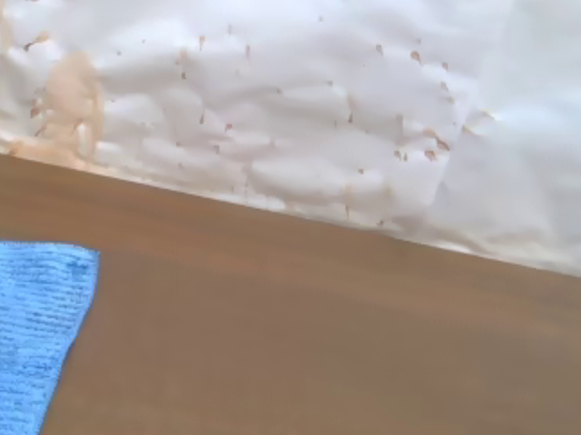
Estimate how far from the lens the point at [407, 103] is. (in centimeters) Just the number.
61.3
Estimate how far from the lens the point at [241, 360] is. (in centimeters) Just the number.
39.1
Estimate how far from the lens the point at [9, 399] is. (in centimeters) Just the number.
28.9
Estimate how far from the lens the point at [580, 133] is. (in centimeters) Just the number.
65.4
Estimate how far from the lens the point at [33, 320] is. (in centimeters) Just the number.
35.3
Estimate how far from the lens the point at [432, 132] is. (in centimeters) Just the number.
62.8
